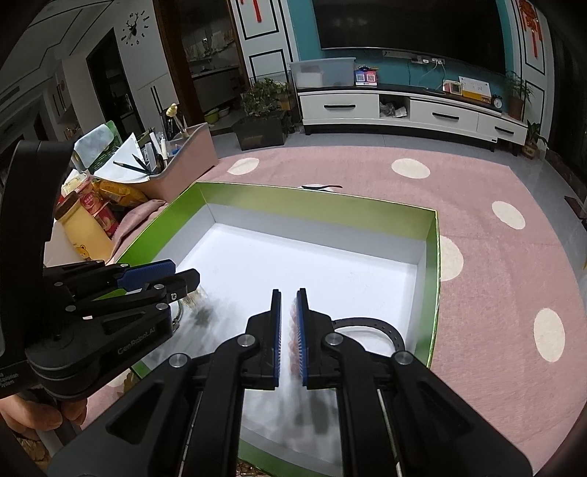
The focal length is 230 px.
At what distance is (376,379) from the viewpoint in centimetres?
5.9

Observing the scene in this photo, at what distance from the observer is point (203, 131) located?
42.1 centimetres

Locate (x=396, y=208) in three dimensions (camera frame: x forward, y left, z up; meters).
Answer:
(0.175, -0.089, 0.025)

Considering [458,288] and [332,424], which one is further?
[458,288]

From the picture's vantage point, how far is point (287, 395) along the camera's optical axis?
0.144 m

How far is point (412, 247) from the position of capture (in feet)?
0.633

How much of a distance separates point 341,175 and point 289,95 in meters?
1.654

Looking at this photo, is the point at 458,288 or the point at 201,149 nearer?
the point at 458,288

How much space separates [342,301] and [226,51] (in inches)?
166.14

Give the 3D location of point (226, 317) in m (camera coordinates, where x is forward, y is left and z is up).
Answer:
(0.205, 0.062, -0.077)

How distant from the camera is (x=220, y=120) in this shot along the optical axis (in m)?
2.857

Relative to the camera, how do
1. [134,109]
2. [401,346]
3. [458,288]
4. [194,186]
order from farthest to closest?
1. [134,109]
2. [194,186]
3. [458,288]
4. [401,346]

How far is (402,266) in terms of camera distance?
209 mm

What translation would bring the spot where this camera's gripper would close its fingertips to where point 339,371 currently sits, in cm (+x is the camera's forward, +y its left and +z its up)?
(-6.7, -1.5, -0.7)

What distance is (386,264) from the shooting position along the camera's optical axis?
0.215m

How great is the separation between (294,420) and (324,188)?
301 millimetres

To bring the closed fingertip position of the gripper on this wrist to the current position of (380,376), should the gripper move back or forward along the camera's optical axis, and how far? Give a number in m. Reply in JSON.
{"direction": "back", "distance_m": 0.070}

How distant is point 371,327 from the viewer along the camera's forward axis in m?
0.160

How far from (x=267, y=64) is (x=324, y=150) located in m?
1.772

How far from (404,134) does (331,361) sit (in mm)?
1856

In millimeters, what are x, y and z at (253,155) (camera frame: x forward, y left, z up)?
(460, 80, 177)

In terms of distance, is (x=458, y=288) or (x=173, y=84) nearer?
(x=458, y=288)

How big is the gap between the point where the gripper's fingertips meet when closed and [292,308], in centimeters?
7.8

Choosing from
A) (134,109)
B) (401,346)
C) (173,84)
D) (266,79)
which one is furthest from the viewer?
(134,109)

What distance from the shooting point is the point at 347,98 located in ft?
4.506

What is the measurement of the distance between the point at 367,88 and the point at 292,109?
2.178ft

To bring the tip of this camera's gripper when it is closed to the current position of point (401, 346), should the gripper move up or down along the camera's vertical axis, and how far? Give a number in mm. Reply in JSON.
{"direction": "down", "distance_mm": 44}
